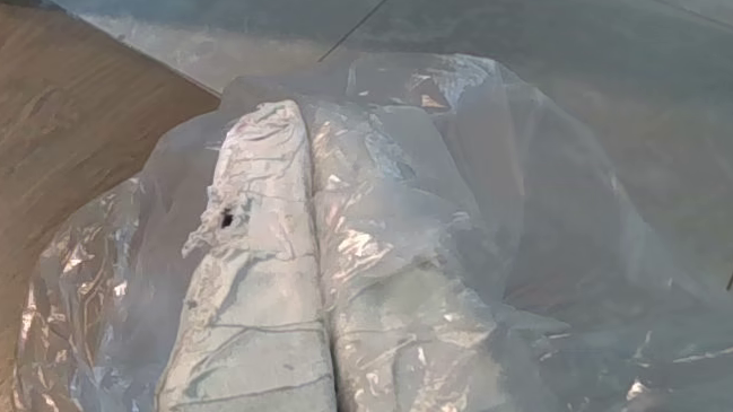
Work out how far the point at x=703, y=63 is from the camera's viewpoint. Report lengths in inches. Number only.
48.3
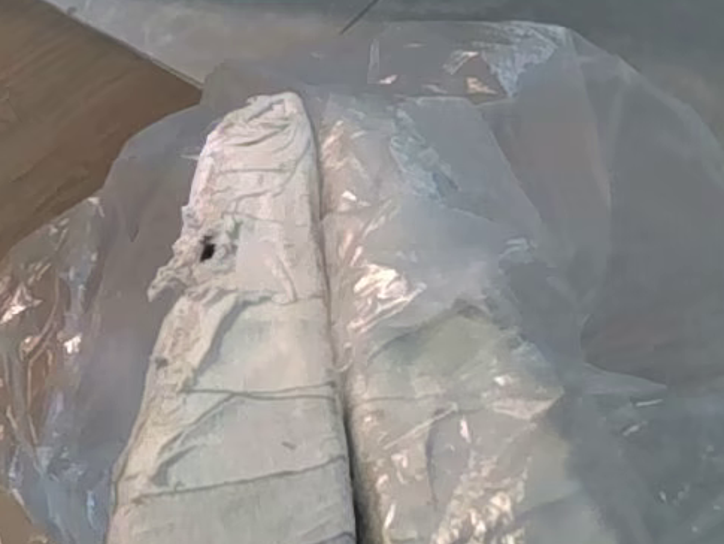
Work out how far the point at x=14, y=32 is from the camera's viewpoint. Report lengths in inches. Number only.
43.3
